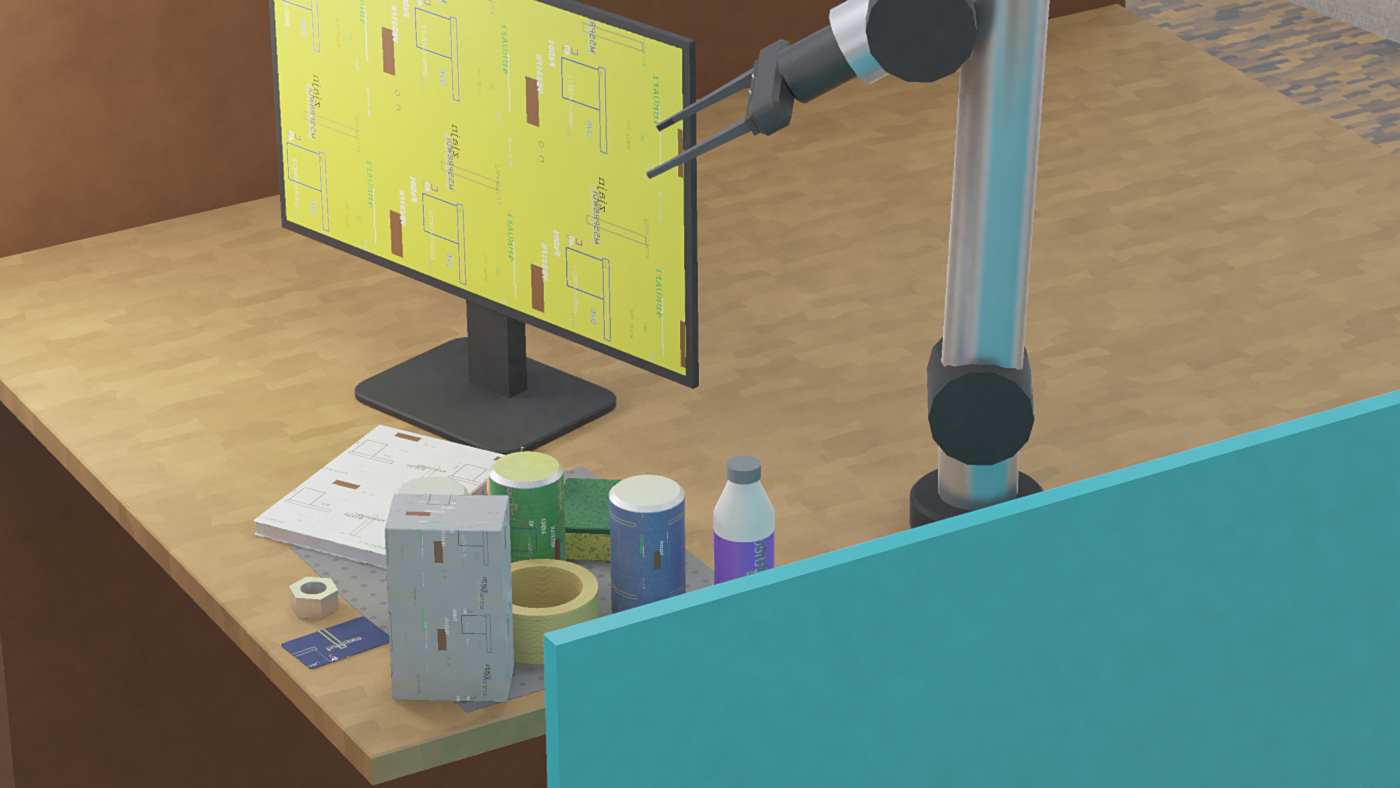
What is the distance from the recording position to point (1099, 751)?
353.0 cm

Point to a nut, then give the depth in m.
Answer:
(313, 597), 3.821 m

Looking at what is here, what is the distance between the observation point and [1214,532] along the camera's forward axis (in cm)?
349.9

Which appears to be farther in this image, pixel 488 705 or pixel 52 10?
pixel 52 10

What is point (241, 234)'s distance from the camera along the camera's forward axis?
4570 mm

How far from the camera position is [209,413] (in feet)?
13.757

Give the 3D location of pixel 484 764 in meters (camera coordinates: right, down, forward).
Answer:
(-0.254, 0.437, 5.110)

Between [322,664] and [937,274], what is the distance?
3.220 ft

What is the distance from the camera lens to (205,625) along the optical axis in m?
4.832

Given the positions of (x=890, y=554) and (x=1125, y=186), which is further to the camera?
(x=1125, y=186)

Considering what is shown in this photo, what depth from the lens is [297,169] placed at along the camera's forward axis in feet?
14.043

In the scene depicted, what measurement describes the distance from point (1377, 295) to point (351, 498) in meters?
1.110

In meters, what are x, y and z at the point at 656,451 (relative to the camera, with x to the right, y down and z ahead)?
(-0.041, 0.055, 4.113)

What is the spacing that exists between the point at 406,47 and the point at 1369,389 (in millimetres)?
992

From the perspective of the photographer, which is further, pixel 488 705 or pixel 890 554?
pixel 488 705

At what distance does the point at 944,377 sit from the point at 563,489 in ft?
1.168

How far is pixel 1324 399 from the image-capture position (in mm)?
4199

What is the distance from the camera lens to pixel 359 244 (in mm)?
4254

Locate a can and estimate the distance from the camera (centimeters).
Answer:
(646, 541), 376.3 centimeters
